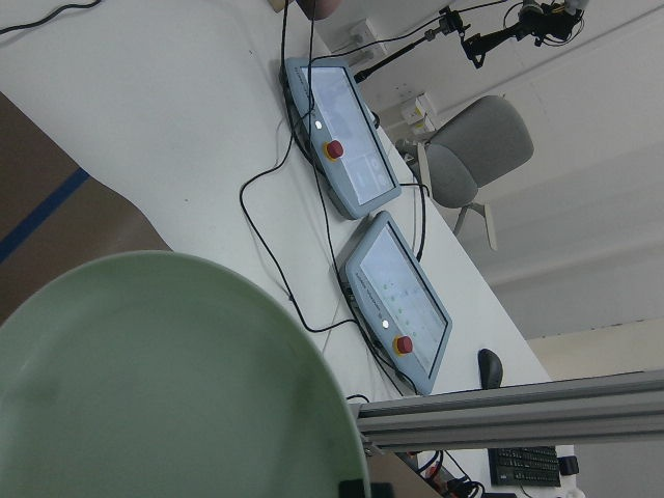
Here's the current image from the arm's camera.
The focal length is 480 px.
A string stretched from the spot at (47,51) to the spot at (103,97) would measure 68mm.
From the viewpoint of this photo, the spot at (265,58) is 820mm away.
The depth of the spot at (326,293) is 768mm.
